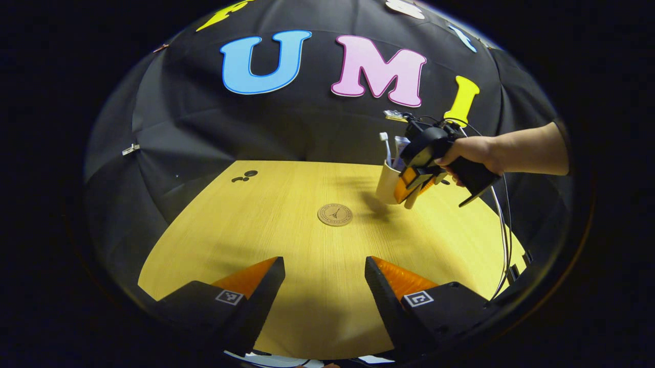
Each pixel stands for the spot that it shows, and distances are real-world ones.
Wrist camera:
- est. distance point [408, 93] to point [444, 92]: 7.7 in
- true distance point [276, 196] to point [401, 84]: 24.3 in
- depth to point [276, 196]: 18.3 in
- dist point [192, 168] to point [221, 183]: 8.7 in
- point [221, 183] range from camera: 19.4 in
